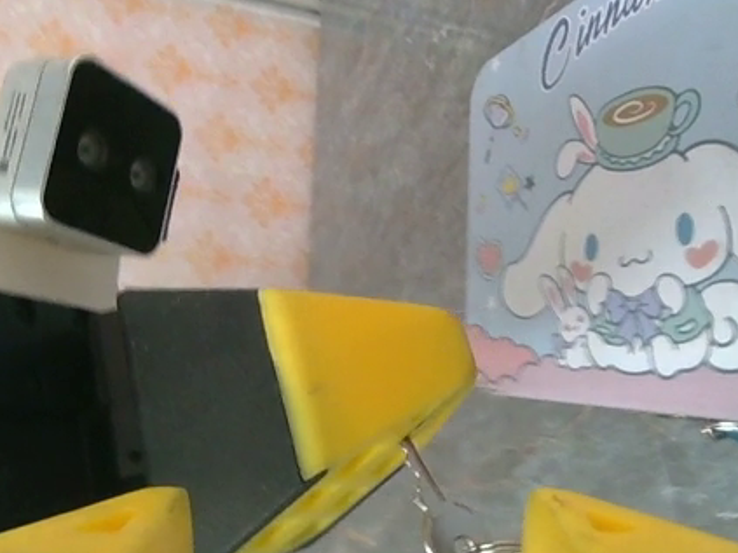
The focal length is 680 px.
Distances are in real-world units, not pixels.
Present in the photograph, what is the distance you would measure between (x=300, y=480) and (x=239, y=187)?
696mm

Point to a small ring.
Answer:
(456,552)

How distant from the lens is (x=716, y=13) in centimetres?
16.7

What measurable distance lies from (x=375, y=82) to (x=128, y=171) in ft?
1.460

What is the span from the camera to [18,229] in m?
0.159

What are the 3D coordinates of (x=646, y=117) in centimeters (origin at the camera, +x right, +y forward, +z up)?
(7.6, 18.7, 4.4)

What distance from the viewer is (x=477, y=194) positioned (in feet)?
0.878

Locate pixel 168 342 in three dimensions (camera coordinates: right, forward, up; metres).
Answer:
(-0.038, 0.130, -0.013)

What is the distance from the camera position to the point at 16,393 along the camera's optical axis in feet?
0.417

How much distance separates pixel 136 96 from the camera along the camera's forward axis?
0.174m

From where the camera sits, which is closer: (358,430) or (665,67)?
(358,430)

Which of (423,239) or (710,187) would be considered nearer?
(710,187)

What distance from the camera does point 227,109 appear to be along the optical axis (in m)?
0.789

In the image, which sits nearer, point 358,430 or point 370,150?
point 358,430

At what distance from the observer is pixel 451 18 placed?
1.532ft

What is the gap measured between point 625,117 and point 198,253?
61.9cm

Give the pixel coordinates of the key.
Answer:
[414, 468]

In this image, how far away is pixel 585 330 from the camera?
0.204m

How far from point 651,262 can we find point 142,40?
717 millimetres
